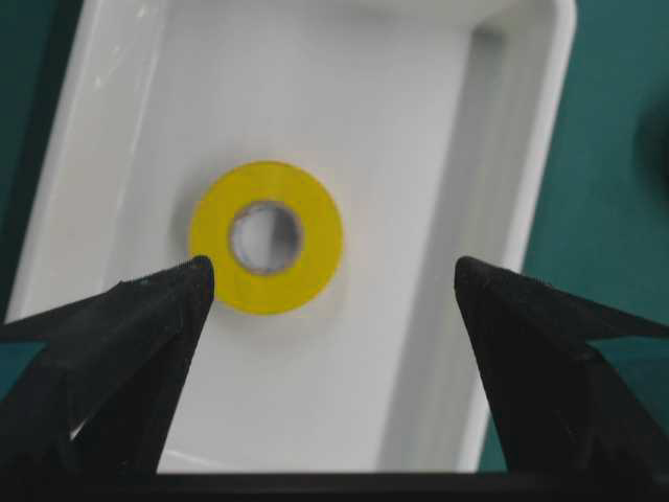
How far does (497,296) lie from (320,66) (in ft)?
0.794

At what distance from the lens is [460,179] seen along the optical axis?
34.3 centimetres

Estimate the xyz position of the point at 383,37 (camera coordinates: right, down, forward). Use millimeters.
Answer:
(30, -110, 349)

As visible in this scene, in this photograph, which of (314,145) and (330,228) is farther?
(314,145)

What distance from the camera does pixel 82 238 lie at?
0.337m

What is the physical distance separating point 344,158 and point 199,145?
7.7cm

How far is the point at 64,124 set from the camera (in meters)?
0.316

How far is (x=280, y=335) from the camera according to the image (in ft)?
1.130

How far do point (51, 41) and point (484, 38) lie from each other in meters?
0.232

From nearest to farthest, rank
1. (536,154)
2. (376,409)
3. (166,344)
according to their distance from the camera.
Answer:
(166,344) < (536,154) < (376,409)

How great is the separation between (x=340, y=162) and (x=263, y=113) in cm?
4.8

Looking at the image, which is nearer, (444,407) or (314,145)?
(444,407)

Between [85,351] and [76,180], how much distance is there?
25.0 cm

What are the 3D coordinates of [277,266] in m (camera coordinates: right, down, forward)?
(-0.024, 0.010, 0.326)

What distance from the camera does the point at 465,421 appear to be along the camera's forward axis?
0.300m

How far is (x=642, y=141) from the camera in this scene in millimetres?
338

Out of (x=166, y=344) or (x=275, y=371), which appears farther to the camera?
(x=275, y=371)

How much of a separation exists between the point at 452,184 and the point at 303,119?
8.4 centimetres

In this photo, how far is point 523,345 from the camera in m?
0.124

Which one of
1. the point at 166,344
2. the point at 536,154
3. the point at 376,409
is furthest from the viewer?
the point at 376,409

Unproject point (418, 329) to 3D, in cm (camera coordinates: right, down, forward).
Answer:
(4.8, 4.3, 34.1)

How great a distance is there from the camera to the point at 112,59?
0.333 metres

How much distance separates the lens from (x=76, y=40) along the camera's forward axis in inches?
12.63
